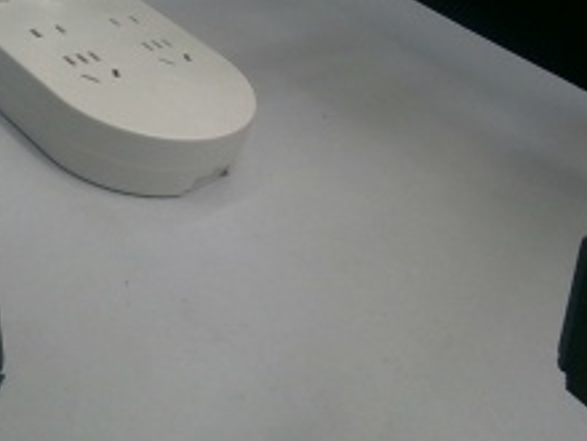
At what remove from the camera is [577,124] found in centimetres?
48.7

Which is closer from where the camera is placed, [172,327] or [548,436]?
[172,327]

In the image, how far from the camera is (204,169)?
236mm

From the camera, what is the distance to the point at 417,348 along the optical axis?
0.227m

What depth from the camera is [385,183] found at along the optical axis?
0.311 meters

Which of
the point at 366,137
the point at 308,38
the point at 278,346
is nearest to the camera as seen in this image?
the point at 278,346

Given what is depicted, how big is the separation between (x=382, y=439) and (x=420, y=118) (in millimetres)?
248

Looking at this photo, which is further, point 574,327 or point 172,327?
point 172,327

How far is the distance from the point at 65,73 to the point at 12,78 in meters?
0.023

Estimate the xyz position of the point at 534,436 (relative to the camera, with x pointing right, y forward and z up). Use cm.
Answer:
(8.5, 21.7, -7.7)

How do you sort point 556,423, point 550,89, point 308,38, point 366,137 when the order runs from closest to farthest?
point 556,423
point 366,137
point 308,38
point 550,89

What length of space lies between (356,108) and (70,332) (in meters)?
0.245

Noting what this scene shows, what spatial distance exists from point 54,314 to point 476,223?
220 millimetres

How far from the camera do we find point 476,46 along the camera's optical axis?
0.555 m

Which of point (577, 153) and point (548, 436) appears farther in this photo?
point (577, 153)

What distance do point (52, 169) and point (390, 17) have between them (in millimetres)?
394

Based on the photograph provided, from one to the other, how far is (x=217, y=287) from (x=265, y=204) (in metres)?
0.060

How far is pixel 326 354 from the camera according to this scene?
0.207m

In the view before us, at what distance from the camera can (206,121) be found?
0.233 m

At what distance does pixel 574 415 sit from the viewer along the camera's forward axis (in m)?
0.232

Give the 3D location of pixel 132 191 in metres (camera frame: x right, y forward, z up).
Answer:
(-0.065, 0.227, 0.012)

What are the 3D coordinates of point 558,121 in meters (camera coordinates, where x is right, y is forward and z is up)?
(0.206, 0.479, 0.078)

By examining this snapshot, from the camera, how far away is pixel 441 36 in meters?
0.542
